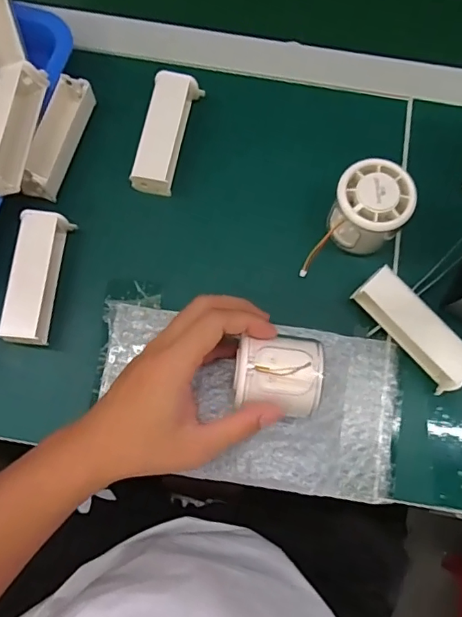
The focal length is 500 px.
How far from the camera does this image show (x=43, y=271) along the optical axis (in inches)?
15.29

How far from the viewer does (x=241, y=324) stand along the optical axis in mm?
333

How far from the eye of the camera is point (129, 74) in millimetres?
438

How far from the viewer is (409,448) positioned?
0.38m

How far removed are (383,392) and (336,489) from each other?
0.08 metres

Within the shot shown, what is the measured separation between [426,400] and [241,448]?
148 millimetres

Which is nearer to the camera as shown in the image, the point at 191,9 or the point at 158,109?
the point at 158,109

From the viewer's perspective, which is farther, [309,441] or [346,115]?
[346,115]

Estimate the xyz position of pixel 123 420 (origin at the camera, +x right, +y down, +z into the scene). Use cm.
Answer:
(-6.9, 7.2, 32.1)

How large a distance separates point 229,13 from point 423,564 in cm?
114.7

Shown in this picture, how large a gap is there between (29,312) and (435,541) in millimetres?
1099

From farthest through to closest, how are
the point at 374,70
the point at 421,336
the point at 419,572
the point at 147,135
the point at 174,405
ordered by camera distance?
the point at 419,572
the point at 374,70
the point at 147,135
the point at 421,336
the point at 174,405

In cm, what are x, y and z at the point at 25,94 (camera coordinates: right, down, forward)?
(-16.6, -17.3, 41.2)

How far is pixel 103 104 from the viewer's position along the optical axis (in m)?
0.44

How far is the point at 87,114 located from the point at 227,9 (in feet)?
0.97

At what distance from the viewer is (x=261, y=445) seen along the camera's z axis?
37.9cm

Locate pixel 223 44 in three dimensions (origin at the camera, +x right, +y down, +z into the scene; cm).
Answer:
(-0.7, -24.6, 47.6)

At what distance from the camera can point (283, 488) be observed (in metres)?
0.36

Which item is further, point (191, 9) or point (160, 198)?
point (191, 9)

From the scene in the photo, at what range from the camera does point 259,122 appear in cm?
45.7

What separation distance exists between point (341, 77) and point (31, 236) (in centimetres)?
31.2

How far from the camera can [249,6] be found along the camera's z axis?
0.62 meters

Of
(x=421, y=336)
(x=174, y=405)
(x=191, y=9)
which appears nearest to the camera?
(x=174, y=405)
